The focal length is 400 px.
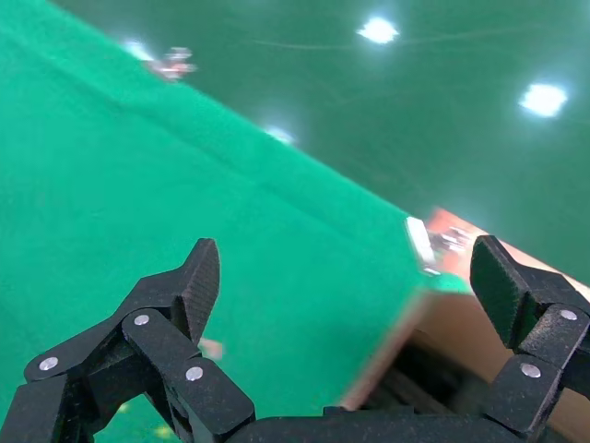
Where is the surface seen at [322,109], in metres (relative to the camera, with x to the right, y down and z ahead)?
(0.042, -0.168, 0.606)

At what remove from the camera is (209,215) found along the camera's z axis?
1.870 feet

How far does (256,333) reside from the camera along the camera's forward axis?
504mm

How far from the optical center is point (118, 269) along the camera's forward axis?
56.0cm

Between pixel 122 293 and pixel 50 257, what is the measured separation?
0.126 meters

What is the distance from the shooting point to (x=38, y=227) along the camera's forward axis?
59.9cm

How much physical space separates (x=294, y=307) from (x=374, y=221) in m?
0.154

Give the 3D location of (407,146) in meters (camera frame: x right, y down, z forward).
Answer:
(0.161, -0.107, 0.562)

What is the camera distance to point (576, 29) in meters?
0.585

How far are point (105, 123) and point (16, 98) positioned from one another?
0.593 ft

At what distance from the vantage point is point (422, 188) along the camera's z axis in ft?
1.760

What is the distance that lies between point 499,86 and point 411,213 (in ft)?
0.797

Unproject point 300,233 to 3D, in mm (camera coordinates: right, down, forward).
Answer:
(9, 17, 540)

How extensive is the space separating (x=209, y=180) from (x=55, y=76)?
1.174ft

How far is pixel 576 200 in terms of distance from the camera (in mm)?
496

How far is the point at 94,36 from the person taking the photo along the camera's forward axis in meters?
0.729

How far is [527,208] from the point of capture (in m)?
0.504

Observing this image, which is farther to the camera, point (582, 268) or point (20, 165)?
point (20, 165)

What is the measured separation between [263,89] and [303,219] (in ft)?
0.754
